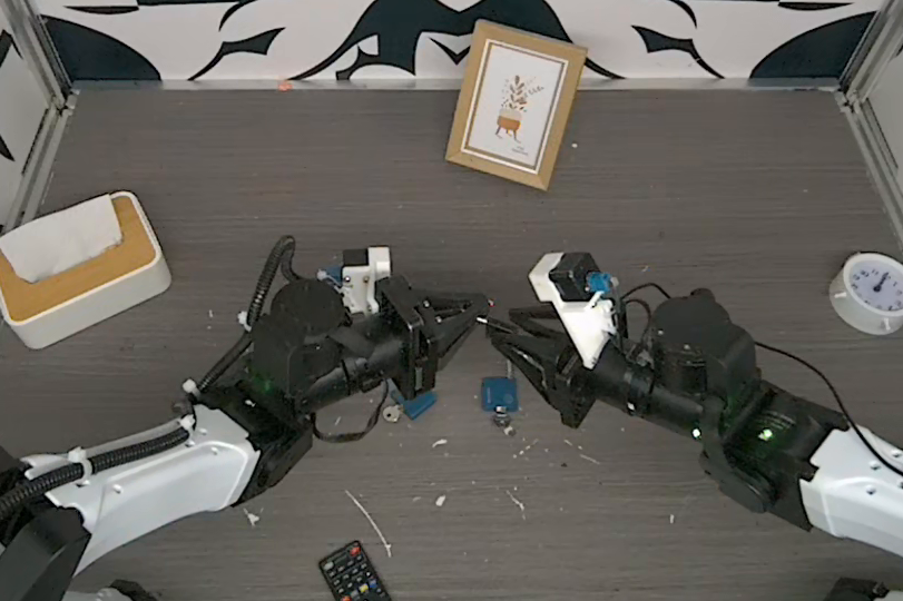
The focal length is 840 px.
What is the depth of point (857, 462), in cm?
56.1
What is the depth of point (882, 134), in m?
1.255
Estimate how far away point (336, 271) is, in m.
0.797
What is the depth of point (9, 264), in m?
0.945
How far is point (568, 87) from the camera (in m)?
1.061
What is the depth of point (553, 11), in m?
1.200
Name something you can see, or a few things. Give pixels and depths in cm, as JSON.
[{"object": "white alarm clock", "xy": [873, 291], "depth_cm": 100.1}, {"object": "small blue padlock", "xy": [497, 392], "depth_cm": 92.9}, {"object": "white tissue box", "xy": [69, 273], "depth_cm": 97.2}, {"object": "wooden picture frame", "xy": [517, 95], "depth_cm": 109.0}]
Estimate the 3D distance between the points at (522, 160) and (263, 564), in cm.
57.0
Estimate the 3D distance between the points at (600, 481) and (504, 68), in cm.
50.4
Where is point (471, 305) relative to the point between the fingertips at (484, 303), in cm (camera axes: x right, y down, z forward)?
-1.3, 0.1, -0.5
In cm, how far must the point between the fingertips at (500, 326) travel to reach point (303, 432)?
21.0
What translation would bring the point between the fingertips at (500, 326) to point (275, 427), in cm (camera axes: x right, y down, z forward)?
-18.5, 5.6, -12.4
